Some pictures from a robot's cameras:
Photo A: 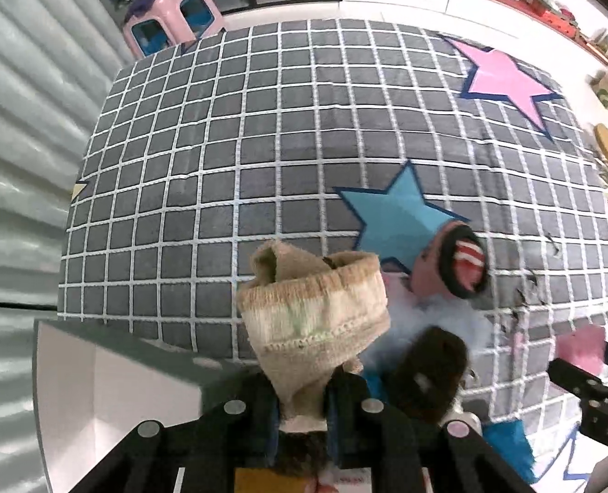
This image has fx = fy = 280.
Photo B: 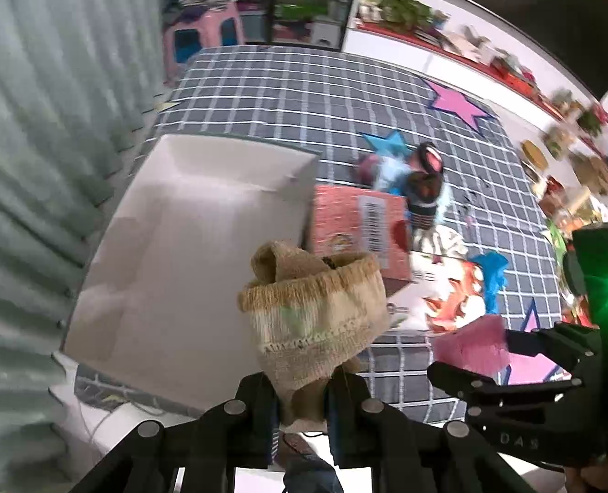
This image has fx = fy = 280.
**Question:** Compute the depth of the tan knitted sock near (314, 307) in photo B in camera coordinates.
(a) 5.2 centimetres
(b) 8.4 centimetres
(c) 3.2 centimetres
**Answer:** (b) 8.4 centimetres

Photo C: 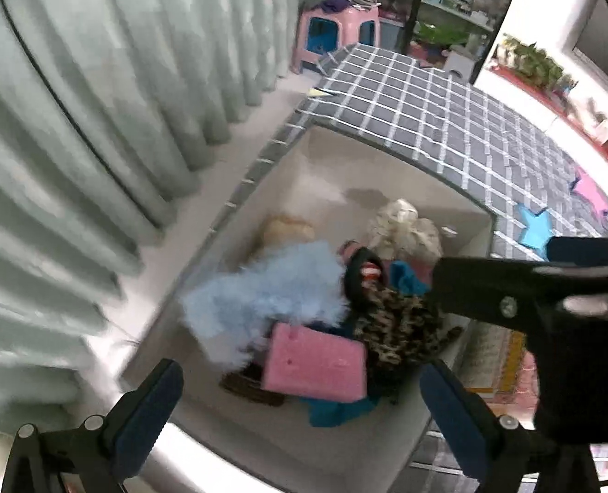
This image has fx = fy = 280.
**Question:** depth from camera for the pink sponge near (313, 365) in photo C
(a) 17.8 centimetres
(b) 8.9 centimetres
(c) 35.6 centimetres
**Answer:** (a) 17.8 centimetres

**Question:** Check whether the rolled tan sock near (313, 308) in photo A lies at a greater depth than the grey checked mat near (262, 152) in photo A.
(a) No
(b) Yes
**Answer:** (a) No

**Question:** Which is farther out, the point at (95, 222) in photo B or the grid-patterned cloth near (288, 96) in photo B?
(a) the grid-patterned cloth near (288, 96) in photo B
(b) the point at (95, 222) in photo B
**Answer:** (b) the point at (95, 222) in photo B

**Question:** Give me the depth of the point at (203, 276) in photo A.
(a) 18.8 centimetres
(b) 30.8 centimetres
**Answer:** (a) 18.8 centimetres

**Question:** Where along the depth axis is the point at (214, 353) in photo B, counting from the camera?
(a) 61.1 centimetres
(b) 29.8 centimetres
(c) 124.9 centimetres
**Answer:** (b) 29.8 centimetres

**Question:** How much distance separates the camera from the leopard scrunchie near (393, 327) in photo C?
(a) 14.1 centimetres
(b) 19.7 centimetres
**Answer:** (b) 19.7 centimetres

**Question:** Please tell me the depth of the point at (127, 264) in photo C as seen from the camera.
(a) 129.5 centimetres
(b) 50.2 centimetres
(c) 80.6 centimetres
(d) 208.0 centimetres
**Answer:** (c) 80.6 centimetres

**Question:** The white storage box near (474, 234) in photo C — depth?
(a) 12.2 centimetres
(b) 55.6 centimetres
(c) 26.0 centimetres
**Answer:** (c) 26.0 centimetres

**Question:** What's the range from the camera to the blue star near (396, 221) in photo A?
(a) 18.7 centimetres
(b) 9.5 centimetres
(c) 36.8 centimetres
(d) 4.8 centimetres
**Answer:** (a) 18.7 centimetres

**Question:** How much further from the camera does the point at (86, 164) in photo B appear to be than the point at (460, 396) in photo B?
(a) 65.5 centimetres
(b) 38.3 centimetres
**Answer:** (a) 65.5 centimetres

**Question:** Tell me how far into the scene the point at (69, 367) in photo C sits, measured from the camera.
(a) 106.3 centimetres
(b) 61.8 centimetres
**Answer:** (b) 61.8 centimetres

